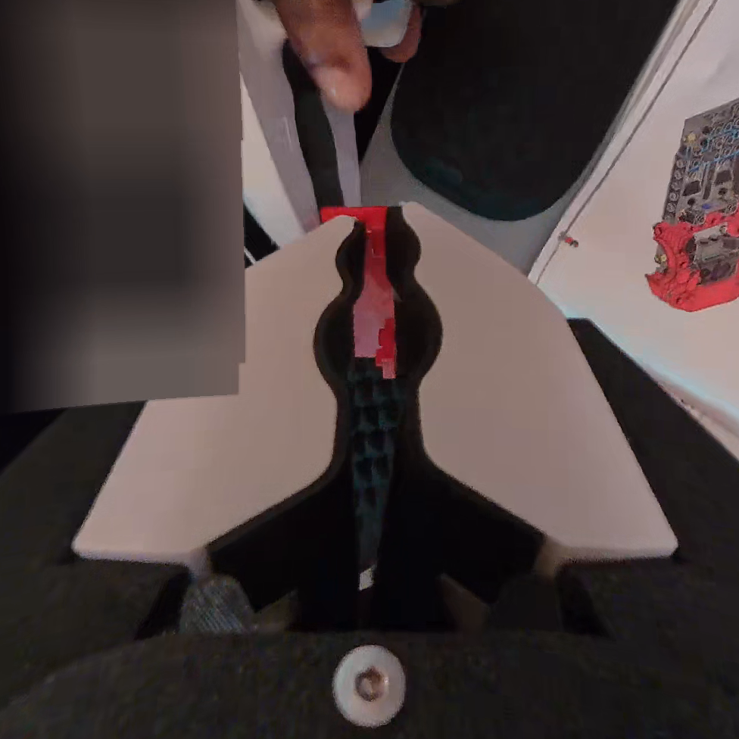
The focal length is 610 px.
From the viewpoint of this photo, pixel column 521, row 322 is 9 centimetres away.
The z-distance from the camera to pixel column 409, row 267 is 11 centimetres.
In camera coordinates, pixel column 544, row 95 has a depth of 28 centimetres.
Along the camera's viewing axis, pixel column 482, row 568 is 7 centimetres out.
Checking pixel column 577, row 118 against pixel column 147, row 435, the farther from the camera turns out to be pixel column 577, row 118.
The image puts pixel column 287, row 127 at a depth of 14 centimetres.
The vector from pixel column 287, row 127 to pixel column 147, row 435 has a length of 9 centimetres.
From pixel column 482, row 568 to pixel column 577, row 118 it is 27 centimetres.
